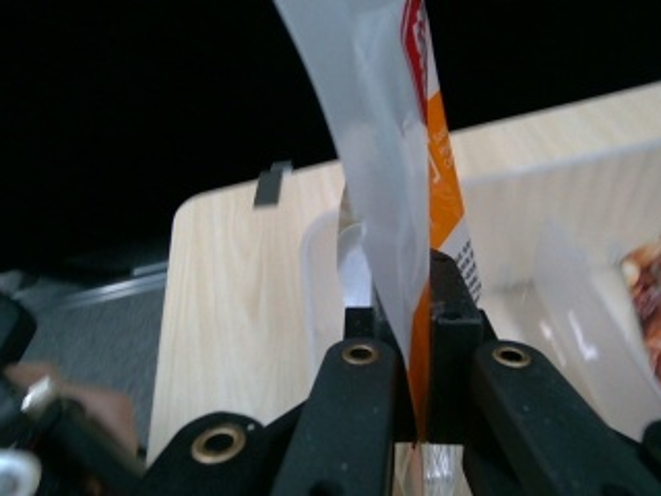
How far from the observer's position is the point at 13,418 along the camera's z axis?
0.428ft

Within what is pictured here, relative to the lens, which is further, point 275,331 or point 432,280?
point 275,331

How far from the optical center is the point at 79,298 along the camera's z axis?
126.3 centimetres

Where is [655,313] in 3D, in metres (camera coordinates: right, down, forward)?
(0.190, 0.038, 0.247)

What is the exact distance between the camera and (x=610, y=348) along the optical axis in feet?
0.824

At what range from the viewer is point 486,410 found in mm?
64

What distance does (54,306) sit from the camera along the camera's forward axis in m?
1.263

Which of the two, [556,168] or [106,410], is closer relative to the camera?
[106,410]

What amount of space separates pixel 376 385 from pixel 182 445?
0.087 ft

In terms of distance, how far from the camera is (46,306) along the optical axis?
126.9 cm

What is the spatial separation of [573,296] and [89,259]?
1116 mm

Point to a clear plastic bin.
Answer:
[589, 172]

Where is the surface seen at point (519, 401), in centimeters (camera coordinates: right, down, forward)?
(2.5, 2.1, 5.8)

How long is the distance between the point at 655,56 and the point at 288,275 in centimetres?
80.9

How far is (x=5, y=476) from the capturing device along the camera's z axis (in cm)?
9.6

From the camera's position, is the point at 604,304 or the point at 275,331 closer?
the point at 604,304

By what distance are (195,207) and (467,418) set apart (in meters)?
0.369

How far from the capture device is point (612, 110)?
0.394 metres
